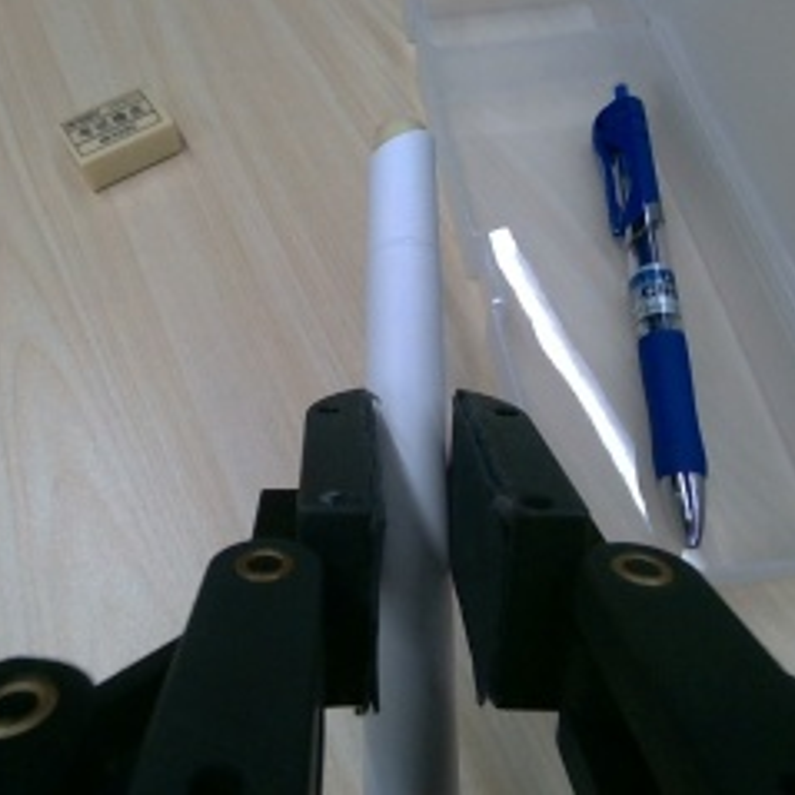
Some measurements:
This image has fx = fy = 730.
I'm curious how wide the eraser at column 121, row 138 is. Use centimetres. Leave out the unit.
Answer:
3.2
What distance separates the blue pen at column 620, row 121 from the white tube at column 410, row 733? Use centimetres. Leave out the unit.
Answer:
20.0
